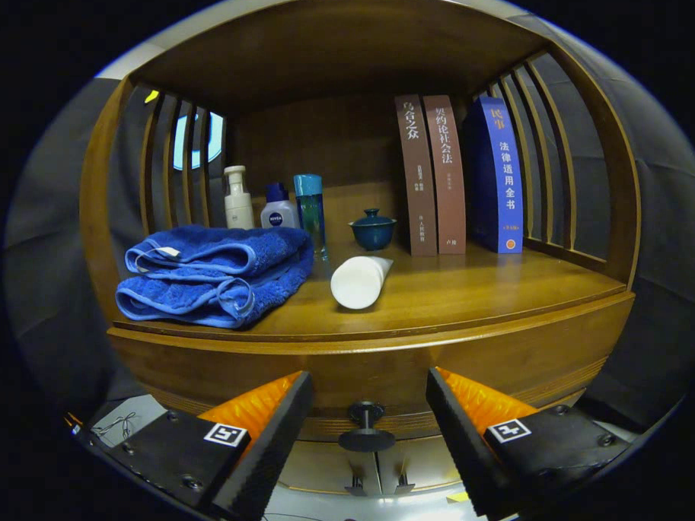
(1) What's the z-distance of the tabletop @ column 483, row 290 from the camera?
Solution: roughly 7.2 inches
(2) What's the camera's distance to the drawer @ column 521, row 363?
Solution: roughly 4.8 inches
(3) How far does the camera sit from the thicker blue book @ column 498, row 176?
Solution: roughly 10.4 inches
